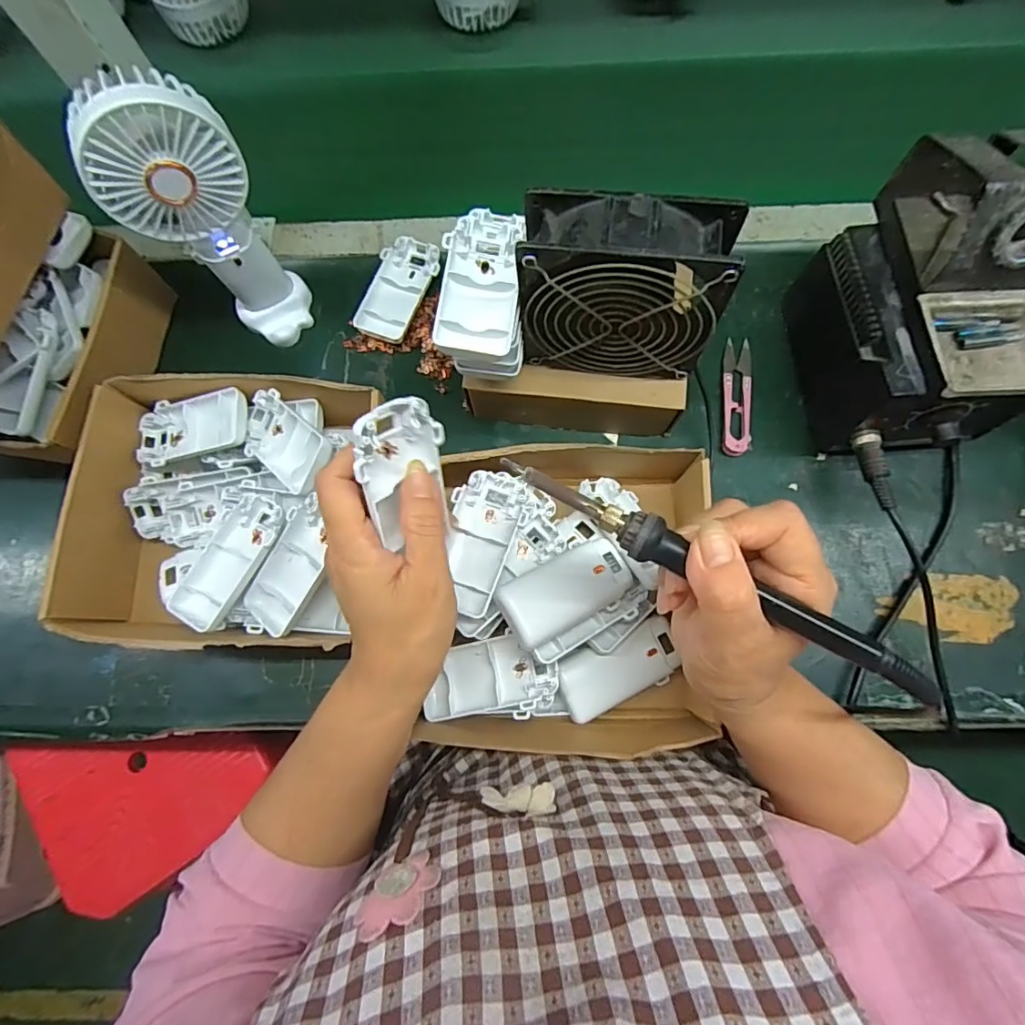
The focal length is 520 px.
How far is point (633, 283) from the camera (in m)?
0.300
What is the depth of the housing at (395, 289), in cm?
44.8
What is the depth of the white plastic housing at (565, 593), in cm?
33.7
